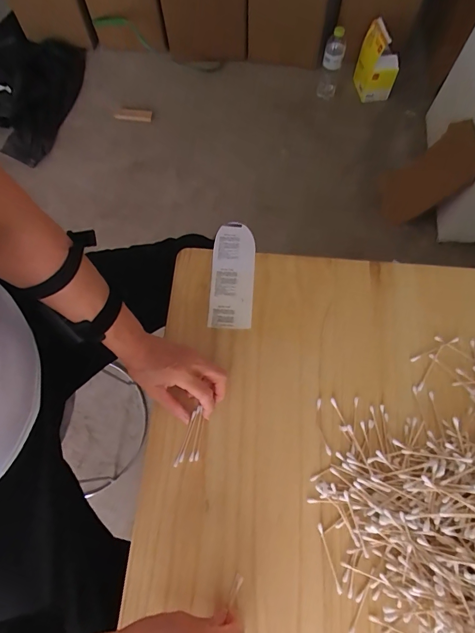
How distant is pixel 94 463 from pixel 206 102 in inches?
45.45

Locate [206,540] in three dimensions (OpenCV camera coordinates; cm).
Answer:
(-3.6, 26.1, 43.7)

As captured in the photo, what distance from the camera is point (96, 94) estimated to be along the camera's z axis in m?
1.38

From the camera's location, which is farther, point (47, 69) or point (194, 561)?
point (47, 69)

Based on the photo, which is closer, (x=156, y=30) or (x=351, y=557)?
(x=351, y=557)

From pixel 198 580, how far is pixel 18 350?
33.4 centimetres

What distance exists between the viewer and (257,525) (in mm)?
439

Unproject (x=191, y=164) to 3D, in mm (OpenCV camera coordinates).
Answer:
(-155, -509, 1251)

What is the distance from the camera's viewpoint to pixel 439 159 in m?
1.02

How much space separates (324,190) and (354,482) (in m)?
0.86

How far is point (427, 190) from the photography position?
3.570ft

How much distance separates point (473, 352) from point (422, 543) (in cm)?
24.4

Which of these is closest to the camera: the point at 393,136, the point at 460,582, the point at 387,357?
the point at 460,582

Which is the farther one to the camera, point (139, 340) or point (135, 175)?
point (135, 175)

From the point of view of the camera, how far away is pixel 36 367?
0.46 metres

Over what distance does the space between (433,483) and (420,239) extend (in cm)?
80.2

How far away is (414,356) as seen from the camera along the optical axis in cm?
49.3

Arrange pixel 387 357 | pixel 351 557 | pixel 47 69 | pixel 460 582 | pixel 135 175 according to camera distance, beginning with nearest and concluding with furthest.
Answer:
1. pixel 460 582
2. pixel 351 557
3. pixel 387 357
4. pixel 135 175
5. pixel 47 69

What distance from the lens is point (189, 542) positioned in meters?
0.44

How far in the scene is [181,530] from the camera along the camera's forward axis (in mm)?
442

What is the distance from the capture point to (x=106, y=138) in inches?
49.06

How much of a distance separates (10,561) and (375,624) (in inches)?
15.92

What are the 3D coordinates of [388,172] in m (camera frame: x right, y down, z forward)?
(0.474, -0.451, 1.176)
